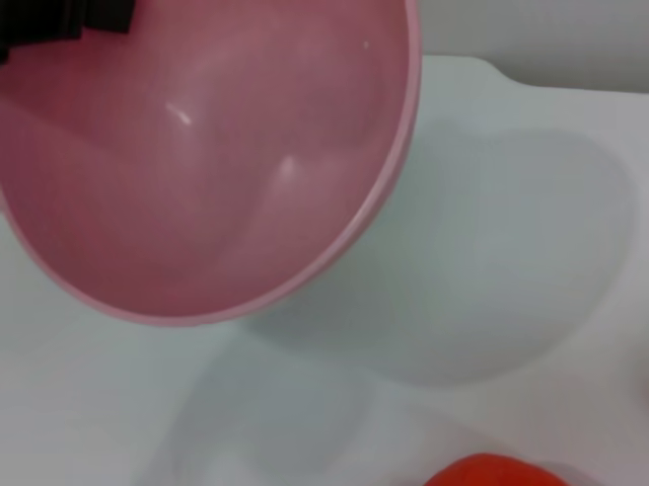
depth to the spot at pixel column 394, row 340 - 28.4 centimeters
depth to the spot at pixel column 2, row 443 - 35.1 centimeters
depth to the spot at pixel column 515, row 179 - 31.5 centimeters
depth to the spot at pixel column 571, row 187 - 29.8 centimeters
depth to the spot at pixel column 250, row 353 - 31.5 centimeters
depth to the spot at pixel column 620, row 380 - 23.3 centimeters
